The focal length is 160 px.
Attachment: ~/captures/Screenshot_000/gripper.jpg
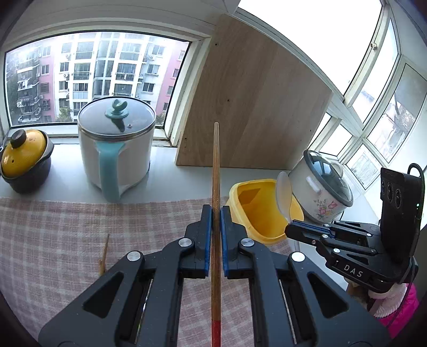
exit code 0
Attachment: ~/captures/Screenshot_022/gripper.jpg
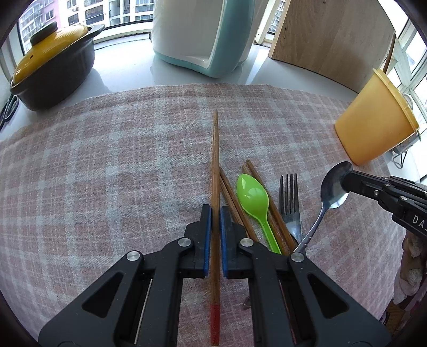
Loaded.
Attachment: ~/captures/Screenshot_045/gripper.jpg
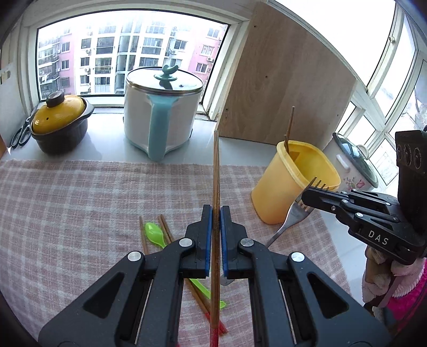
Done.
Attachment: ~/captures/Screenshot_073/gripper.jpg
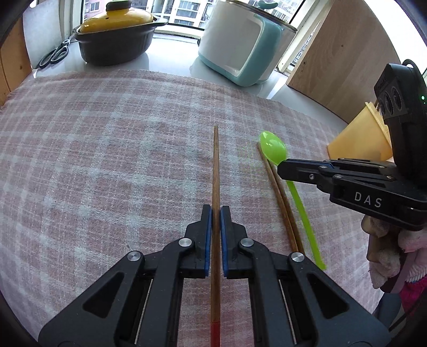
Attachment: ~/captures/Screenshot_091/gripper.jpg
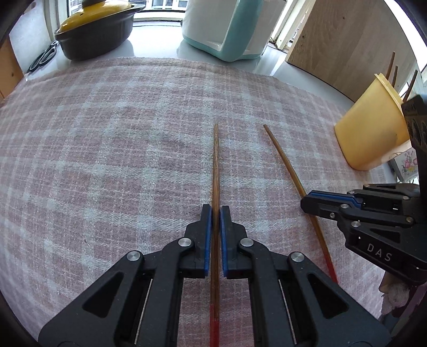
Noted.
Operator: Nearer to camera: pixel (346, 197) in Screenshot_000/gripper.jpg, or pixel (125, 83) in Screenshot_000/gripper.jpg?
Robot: Pixel (125, 83) in Screenshot_000/gripper.jpg is closer.
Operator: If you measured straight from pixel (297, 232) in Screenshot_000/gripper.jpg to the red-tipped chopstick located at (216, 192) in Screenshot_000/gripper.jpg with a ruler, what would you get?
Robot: Straight line: 107 mm.
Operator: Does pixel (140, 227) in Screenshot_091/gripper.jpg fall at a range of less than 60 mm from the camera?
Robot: nope
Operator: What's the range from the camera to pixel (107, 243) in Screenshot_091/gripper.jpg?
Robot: Approximately 98 mm.
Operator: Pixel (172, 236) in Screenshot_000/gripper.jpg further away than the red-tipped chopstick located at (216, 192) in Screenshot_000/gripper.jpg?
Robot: yep
